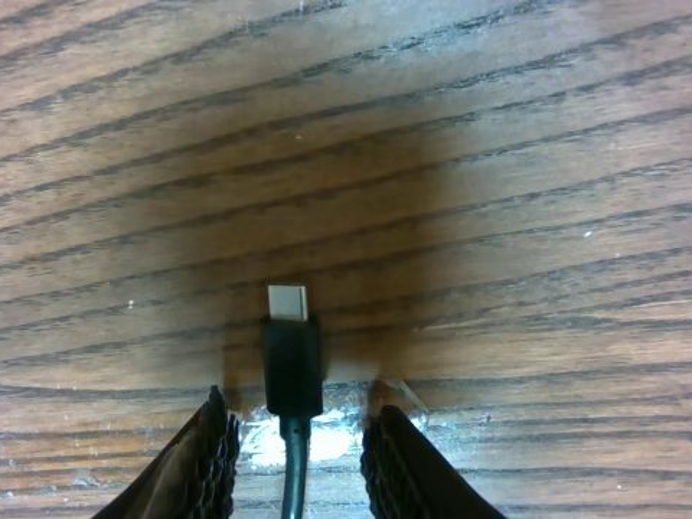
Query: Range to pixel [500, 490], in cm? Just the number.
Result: 10.7
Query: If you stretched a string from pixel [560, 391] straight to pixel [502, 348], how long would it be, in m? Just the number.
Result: 0.016
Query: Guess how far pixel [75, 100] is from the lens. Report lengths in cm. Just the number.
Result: 8.6
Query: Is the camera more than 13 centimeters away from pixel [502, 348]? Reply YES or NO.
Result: NO.
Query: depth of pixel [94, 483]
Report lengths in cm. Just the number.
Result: 10.9
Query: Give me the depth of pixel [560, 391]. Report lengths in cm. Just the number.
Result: 10.0
